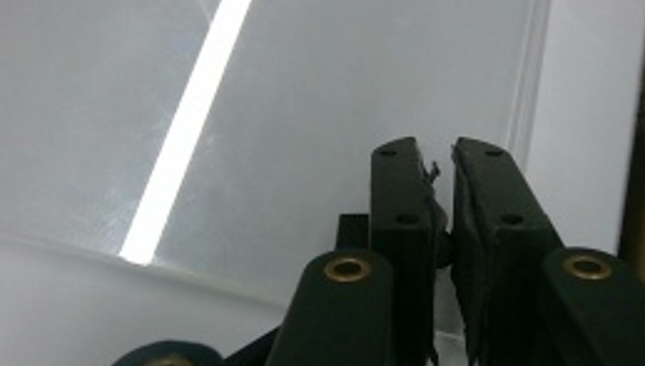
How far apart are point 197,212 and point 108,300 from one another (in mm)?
24

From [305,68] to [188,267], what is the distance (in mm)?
53

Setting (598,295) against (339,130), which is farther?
(339,130)

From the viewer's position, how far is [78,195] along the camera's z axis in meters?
0.124

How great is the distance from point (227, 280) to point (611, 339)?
0.255ft

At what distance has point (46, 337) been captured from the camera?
11.3 cm

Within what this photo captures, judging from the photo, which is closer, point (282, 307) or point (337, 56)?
point (282, 307)

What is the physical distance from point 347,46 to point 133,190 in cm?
5.9

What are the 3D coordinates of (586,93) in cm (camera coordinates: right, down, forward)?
(6.4, -2.2, 12.4)

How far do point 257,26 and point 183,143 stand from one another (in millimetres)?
34

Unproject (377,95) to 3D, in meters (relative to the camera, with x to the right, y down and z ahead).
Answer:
(0.013, -0.020, 0.127)

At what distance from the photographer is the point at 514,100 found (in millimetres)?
125

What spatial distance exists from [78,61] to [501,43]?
10.0 centimetres

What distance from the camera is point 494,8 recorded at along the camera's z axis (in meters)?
0.134

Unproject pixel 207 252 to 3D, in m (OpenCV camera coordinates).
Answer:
(-0.023, 0.015, 0.117)

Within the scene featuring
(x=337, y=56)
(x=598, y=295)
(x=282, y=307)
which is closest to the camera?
(x=598, y=295)

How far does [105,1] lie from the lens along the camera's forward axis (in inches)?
5.57

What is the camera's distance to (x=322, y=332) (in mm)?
62

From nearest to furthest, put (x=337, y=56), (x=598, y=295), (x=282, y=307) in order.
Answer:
(x=598, y=295) < (x=282, y=307) < (x=337, y=56)

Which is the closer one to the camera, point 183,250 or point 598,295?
point 598,295

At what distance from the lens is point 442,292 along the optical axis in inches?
3.92

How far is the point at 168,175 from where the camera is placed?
0.406 ft

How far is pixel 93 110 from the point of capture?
5.15 inches
